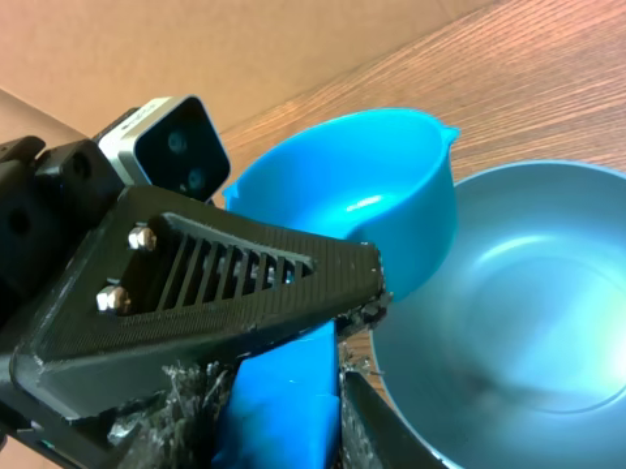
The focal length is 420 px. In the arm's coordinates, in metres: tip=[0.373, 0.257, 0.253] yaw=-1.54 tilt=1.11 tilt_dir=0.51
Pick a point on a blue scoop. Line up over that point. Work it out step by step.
Blue scoop: at (352, 183)
Going straight down, the gripper lands at: (541, 429)
Error right in the image: about -0.014 m
Error up in the image: about 0.094 m
Image right, in the arm's axes = (cos(yaw), sin(yaw)) = (cos(-1.54), sin(-1.54)) = (0.031, -1.000)
Image up, in the arm's axes = (-sin(yaw), cos(yaw)) = (1.000, 0.031)
Move = error right * image right + error up * image up = -0.014 * (0.031, -1.000) + 0.094 * (1.000, 0.031) = (0.094, 0.017) m
Goal = tip + move = (0.373, 0.257) + (0.094, 0.017) = (0.467, 0.274) m
Distance to move = sqrt(0.094^2 + 0.017^2) = 0.096 m
Already lined up (within 0.02 m)? 0.096 >= 0.02, so no
